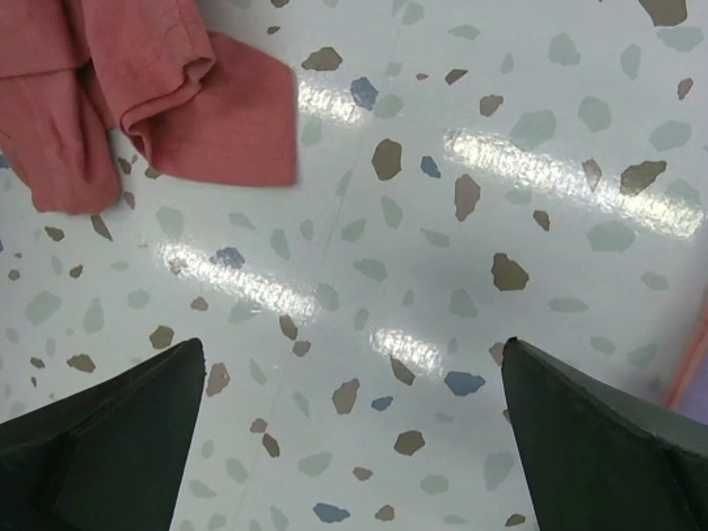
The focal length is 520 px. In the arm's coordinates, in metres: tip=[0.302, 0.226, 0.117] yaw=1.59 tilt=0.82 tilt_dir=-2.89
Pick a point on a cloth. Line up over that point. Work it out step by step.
Cloth: pixel (55, 57)
Going straight down, the gripper lands at: (404, 311)
Gap right in the image ≈ -0.163 m
Gap up in the image ≈ 0.121 m
Image right, in the arm's axes = (cos(yaw), sin(yaw)) = (cos(1.59), sin(1.59)) = (-0.019, 1.000)
Image up, in the arm's axes = (-sin(yaw), cos(yaw)) = (-1.000, -0.019)
Move = gap right × image right + gap up × image up = -0.163 × (-0.019, 1.000) + 0.121 × (-1.000, -0.019) = (-0.118, -0.165) m
Goal = tip + move = (0.302, 0.226) + (-0.118, -0.165) = (0.184, 0.061) m
Length of the move = √((-0.118)² + (-0.165)²) = 0.203 m
Lined up already (within 0.02 m)? 0.203 ≥ 0.02, so no
